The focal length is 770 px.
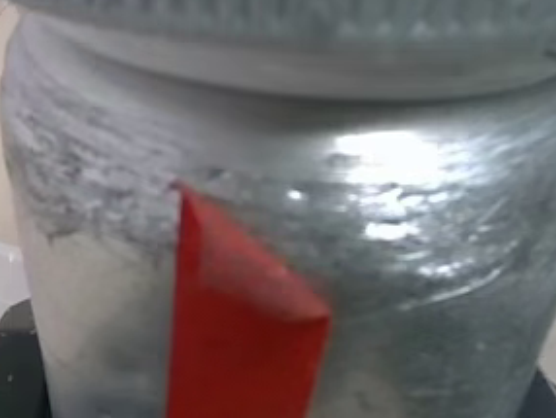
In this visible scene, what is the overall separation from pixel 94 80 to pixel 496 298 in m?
0.033

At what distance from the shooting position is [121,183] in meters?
0.054

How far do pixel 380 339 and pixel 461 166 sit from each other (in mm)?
14

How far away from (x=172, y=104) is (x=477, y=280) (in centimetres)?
2.5

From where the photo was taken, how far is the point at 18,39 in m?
0.059

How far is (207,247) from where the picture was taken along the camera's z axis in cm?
5.4

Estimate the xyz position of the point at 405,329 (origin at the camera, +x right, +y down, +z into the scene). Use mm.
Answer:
(9, 9, 56)

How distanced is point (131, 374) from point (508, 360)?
29mm

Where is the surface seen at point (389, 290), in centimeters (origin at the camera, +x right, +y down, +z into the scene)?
(0.8, 0.6, 5.5)

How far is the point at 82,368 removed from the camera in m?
0.058

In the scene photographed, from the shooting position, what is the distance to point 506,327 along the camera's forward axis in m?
0.059

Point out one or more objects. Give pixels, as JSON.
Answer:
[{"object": "silvery jar", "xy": [313, 302]}]

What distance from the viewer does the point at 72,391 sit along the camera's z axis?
0.060m

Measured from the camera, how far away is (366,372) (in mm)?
56

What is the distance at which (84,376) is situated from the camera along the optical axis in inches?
2.28
